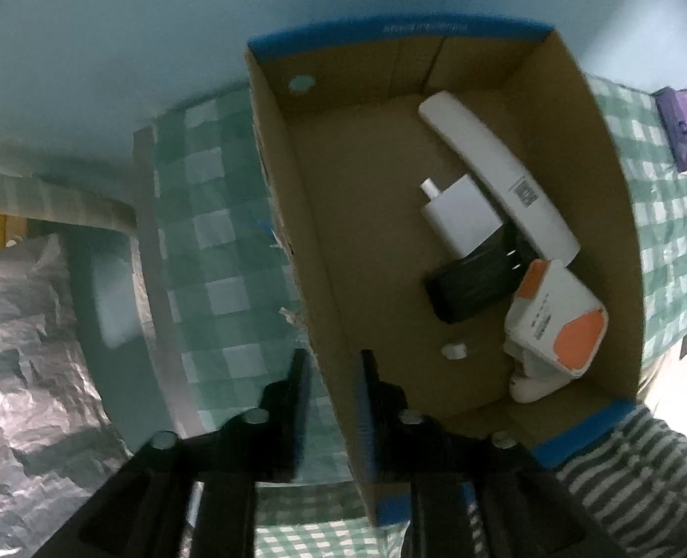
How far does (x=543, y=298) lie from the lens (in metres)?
0.170

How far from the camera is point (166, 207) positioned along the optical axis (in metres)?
0.242

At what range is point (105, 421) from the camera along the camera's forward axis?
0.970 ft

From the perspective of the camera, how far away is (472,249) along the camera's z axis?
0.218 meters

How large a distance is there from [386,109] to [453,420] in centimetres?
28.4

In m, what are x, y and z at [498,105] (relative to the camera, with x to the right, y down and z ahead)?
(0.155, -0.170, 0.236)

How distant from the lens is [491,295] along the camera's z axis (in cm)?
20.6

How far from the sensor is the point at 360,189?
0.791ft

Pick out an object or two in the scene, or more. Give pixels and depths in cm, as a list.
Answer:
- cardboard box (397,29): 14.0 cm
- long white remote (496,178): 21.1 cm
- white charger (462,212): 21.8 cm
- black block (472,282): 20.6 cm

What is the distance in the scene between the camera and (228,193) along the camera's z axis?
24.1 centimetres

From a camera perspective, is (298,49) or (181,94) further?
(181,94)

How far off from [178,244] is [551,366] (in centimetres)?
33.5

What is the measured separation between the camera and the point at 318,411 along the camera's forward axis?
9.95 inches

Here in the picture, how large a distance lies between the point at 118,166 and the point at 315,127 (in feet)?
0.932

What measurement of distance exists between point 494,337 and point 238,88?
0.332 meters

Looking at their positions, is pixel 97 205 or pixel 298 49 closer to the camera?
pixel 298 49

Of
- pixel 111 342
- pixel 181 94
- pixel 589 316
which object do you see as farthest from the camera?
pixel 111 342

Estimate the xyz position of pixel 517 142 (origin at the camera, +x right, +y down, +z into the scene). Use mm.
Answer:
(169, -130, 238)
